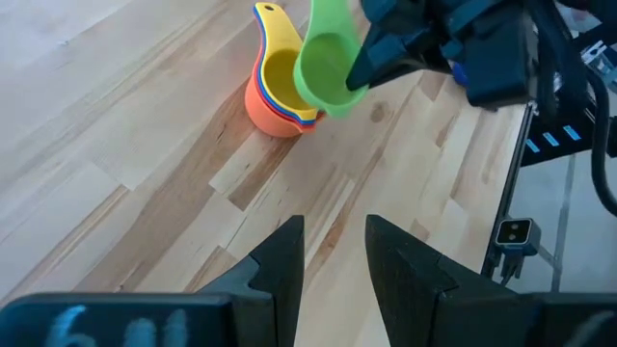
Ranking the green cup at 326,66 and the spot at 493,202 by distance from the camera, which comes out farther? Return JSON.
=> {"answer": "spot at 493,202"}
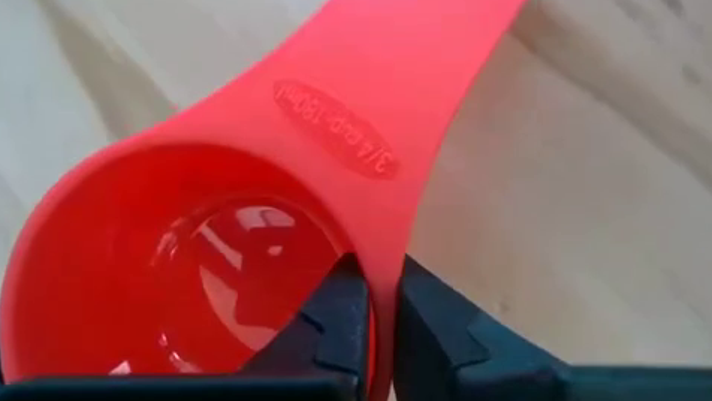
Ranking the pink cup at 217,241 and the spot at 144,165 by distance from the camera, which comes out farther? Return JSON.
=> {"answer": "pink cup at 217,241"}
